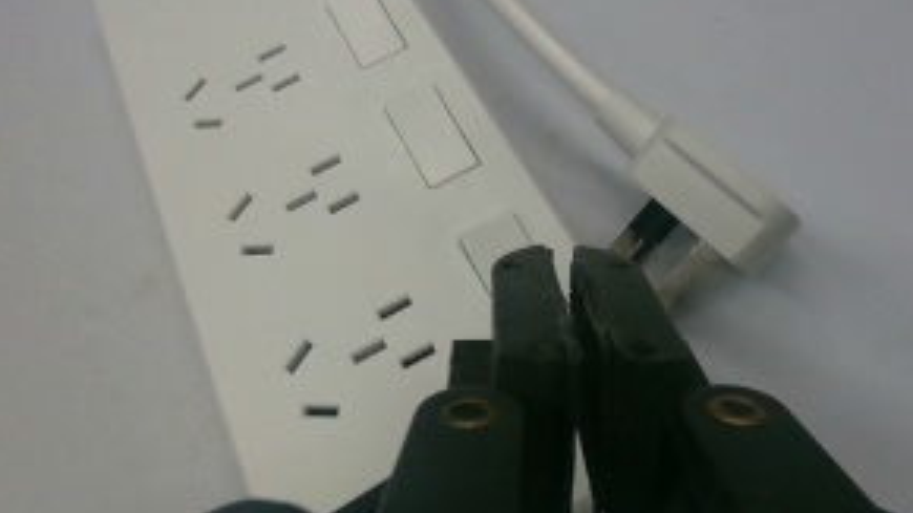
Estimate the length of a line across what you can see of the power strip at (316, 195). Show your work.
Real size ~ 8.5 cm
Edge pixels: (170, 244), (499, 134)
Size in the image = sqrt((499 - 170)**2 + (244 - 134)**2) = 347 px
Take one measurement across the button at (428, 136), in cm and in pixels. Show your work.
Real size ~ 1.4 cm
Edge pixels: (406, 149), (455, 121)
Size in the image = sqrt((455 - 406)**2 + (149 - 121)**2) = 56 px
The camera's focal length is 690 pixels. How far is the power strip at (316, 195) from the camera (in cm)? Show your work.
Depth = focal length * real size / size in the image = 690 * 8.5 / 347 = 16.9 cm
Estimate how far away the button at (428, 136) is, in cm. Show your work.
Depth = focal length * real size / size in the image = 690 * 1.4 / 56 = 17.2 cm
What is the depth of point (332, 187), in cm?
16.7
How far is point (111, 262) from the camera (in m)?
0.197
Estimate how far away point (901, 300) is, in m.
0.160
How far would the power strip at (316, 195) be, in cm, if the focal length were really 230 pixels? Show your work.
Depth = focal length * real size / size in the image = 230 * 8.5 / 347 = 5.6 cm
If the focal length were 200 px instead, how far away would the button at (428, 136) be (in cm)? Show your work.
Depth = focal length * real size / size in the image = 200 * 1.4 / 56 = 5.0 cm
